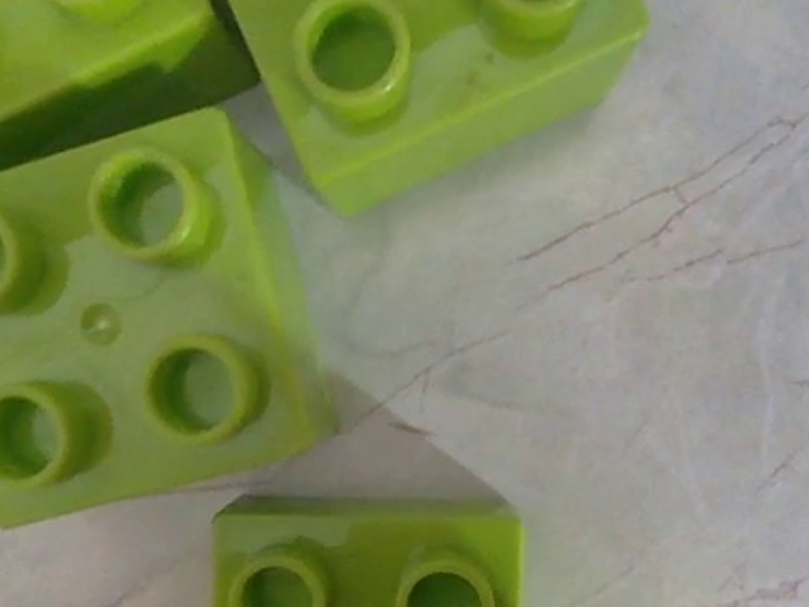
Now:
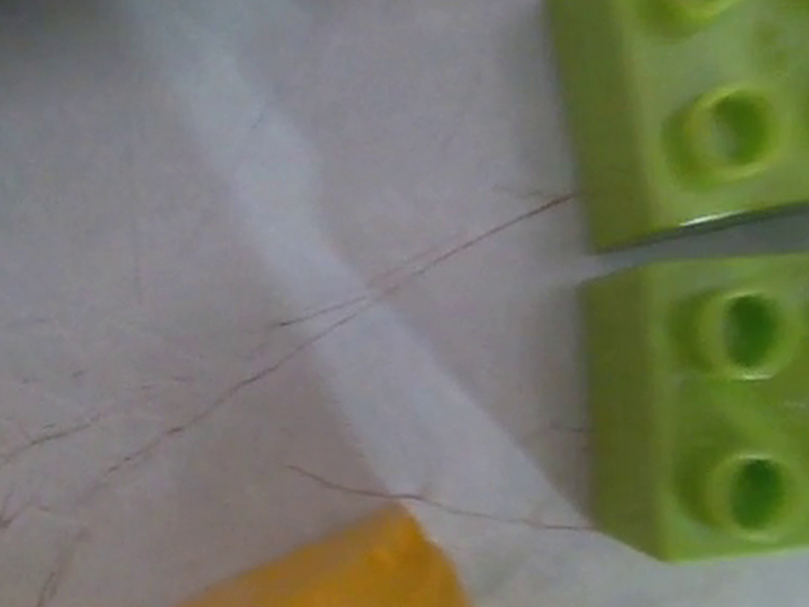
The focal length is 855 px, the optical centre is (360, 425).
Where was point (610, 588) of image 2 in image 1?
[109, 558]
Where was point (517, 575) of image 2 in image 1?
[7, 557]
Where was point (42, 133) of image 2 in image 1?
out of view
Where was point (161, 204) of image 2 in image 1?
out of view
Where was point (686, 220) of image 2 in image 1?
out of view
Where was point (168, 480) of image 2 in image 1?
out of view
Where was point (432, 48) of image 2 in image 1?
out of view
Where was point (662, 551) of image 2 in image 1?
out of view
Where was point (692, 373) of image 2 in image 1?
out of view
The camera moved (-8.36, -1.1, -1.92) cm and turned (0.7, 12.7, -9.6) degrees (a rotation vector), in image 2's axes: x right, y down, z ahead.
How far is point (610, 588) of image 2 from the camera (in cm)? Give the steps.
Same point in image 1: (109, 558)
Lens distortion: small
With the camera's turn undone = (109, 558) rotated by (-0.7, -12.7, 9.6) degrees = (-137, 517)
Shift in x = -137 − 610 = -747 px
Pixels from centre = -137 − 360 = -497 px
Depth = (focal length × move right − pixels from centre × move ahead) ÷ shift = (855 × (-8.36) − (-497) × (-1.92)) ÷ (-747) = (-7147.8 − 954.24) ÷ (-747) = -8102.04 ÷ (-747) = 10.8 cm
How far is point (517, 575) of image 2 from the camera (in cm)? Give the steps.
Same point in image 1: (7, 557)
Lens distortion: small
With the camera's turn undone = (7, 557) rotated by (-0.7, -12.7, 9.6) degrees = (-263, 500)
Shift in x = -263 − 517 = -780 px
Pixels from centre = -263 − 360 = -623 px
Depth = (focal length × move right − pixels from centre × move ahead) ÷ shift = (855 × (-8.36) − (-623) × (-1.92)) ÷ (-780) = (-7147.8 − 1196.16) ÷ (-780) = -8343.96 ÷ (-780) = 10.7 cm
